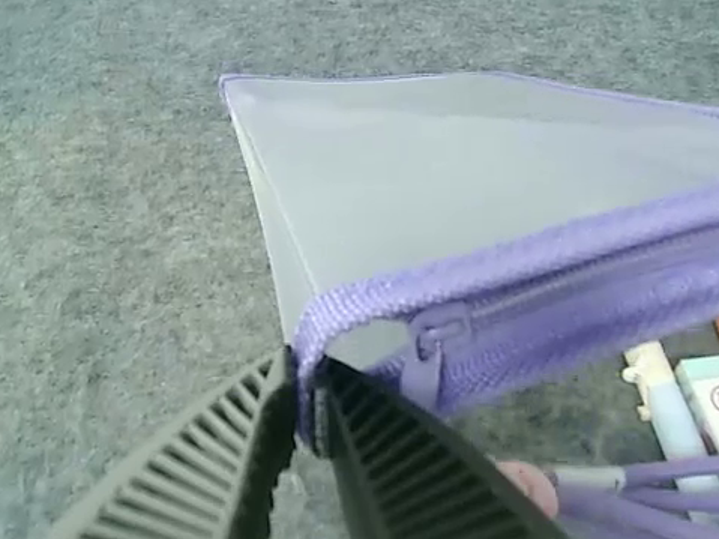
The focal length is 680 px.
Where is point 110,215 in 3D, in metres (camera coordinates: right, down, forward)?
(-0.108, -0.023, 0.291)

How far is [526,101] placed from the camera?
0.297 meters

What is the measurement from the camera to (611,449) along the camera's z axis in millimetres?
225

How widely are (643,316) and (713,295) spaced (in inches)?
0.61

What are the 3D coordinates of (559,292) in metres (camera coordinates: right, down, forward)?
(0.040, 0.004, 0.135)

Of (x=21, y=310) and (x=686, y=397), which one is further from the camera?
(x=21, y=310)

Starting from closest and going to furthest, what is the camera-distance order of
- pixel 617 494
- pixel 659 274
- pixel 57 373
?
pixel 659 274 → pixel 617 494 → pixel 57 373

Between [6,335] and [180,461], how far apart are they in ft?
0.646

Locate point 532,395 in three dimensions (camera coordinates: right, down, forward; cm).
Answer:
(6.0, 4.4, 23.7)

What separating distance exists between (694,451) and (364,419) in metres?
0.150

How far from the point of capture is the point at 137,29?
0.362 m

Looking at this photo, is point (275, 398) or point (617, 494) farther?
point (617, 494)

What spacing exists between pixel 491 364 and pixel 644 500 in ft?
0.288

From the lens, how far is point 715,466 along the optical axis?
8.00 inches

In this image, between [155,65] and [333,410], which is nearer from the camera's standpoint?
[333,410]

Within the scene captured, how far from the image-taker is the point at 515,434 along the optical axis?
0.752 feet

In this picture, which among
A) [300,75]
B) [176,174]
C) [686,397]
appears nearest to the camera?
[686,397]

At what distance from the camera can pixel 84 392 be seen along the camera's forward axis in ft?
0.807

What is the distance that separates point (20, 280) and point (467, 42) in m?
0.237

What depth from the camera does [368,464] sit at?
3.94 inches

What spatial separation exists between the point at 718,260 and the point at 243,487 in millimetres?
105

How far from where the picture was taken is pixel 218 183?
29.9 centimetres

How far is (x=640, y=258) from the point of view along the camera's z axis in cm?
13.5
